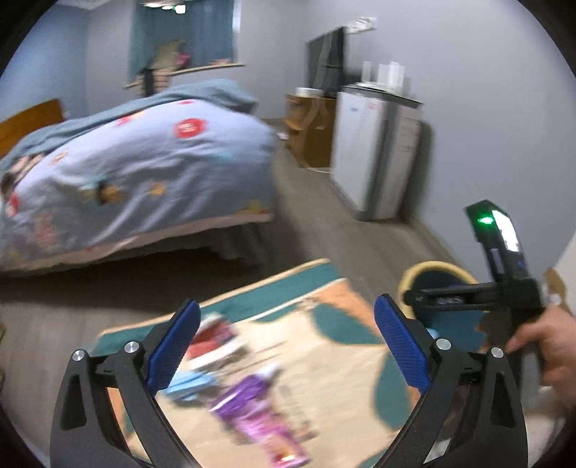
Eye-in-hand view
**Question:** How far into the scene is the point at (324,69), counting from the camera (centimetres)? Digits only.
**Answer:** 109.5

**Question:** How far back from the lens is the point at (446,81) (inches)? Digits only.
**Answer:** 21.7

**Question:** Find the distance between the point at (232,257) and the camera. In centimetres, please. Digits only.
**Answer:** 61.1

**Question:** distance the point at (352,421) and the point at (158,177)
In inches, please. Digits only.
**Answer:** 23.8

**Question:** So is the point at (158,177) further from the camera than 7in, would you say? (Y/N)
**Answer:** Y.

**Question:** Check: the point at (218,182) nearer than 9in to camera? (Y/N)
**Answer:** N.

